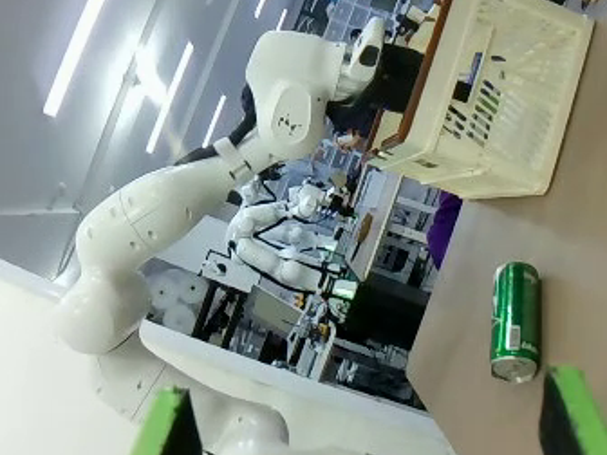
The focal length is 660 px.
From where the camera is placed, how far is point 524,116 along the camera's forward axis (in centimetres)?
75.0

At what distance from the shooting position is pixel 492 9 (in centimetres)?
74.0

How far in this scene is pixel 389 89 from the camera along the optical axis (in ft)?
2.71

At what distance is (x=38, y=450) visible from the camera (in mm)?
1357

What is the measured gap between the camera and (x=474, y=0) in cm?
73.4
